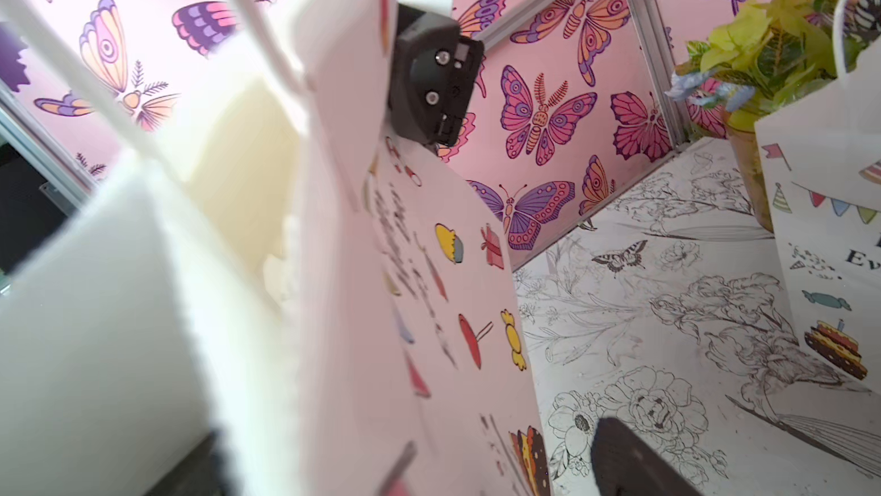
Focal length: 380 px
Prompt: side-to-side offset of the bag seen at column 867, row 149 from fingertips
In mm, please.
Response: 289 millimeters right

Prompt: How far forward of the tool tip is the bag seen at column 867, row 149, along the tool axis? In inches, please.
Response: 7.1 inches

